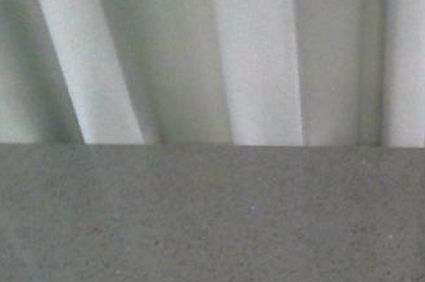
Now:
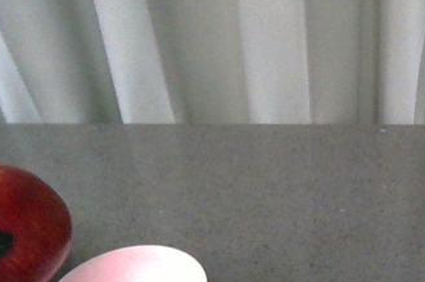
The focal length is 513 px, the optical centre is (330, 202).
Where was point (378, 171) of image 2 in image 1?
[383, 213]
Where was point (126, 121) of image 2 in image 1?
[87, 140]
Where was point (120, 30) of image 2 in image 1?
[72, 37]
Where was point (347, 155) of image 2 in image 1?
[346, 190]
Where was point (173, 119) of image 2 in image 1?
[142, 139]
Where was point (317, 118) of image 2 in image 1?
[311, 140]
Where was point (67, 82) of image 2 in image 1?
[16, 96]
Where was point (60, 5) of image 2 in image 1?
[1, 6]
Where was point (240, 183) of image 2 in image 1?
[217, 231]
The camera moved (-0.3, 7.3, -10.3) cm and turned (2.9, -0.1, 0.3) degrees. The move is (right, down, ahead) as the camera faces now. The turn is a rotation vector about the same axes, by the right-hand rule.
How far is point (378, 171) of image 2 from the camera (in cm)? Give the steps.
In image 1: (383, 213)
Lens distortion: small
With the camera's turn undone = (383, 213) rotated by (-2.9, 0.1, -0.3) degrees = (384, 239)
Parallax in y = 239 - 171 = 68 px
Pixels from centre = 239 - 202 = 37 px
Depth = (focal length * move down - pixels from centre * move ahead) / parallax = (513 * 7.3 - 37 * (-10.3)) / 68 = (3744.9 - (-381.1)) / 68 = 4126 / 68 = 60.7 cm
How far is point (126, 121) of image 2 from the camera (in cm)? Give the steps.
In image 1: (87, 140)
Lens distortion: small
With the camera's turn undone = (87, 140) rotated by (-2.9, 0.1, -0.3) degrees = (89, 168)
Parallax in y = 168 - 121 = 47 px
Pixels from centre = 168 - 202 = -34 px
Depth = (focal length * move down - pixels from centre * move ahead) / parallax = (513 * 7.3 - (-34) * (-10.3)) / 47 = (3744.9 - 350.2) / 47 = 3394.7 / 47 = 72.2 cm
